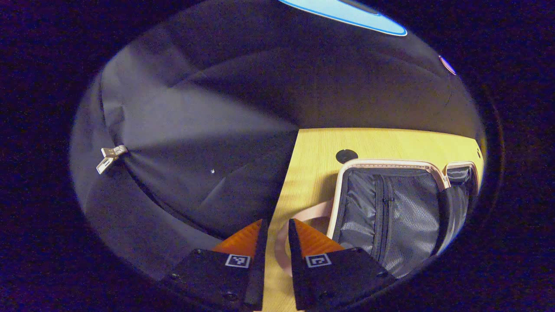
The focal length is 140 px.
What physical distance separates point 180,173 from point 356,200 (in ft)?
1.307

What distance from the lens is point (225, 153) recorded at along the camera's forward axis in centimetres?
37.8

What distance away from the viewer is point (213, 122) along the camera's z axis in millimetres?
316

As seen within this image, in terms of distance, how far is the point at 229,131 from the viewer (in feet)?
1.156

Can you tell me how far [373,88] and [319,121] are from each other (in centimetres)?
20.2

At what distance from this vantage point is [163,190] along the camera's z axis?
0.865ft

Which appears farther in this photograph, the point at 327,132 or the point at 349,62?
the point at 327,132

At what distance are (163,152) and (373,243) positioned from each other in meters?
0.463

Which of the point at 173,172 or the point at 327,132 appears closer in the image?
the point at 173,172

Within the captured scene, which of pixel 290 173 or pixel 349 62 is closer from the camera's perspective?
pixel 349 62

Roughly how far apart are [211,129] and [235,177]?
189 millimetres

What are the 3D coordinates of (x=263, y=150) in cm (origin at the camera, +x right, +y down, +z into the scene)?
(-5.3, -3.1, 44.5)

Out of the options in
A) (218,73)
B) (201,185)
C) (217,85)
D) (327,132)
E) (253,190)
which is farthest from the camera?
(253,190)

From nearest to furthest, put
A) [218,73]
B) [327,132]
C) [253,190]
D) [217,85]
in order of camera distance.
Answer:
[218,73] → [217,85] → [327,132] → [253,190]

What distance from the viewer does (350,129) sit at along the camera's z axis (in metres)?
0.397

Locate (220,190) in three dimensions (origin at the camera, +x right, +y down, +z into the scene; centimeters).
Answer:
(-18.5, 11.0, 39.8)

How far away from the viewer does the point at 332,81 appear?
0.775 ft

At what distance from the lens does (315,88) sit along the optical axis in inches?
10.43

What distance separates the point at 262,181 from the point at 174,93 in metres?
0.422

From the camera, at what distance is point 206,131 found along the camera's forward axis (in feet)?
1.040

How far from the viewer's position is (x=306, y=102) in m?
0.319

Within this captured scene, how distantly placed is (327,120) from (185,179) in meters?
0.441

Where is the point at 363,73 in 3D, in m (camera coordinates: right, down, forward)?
(0.167, -0.195, 0.192)
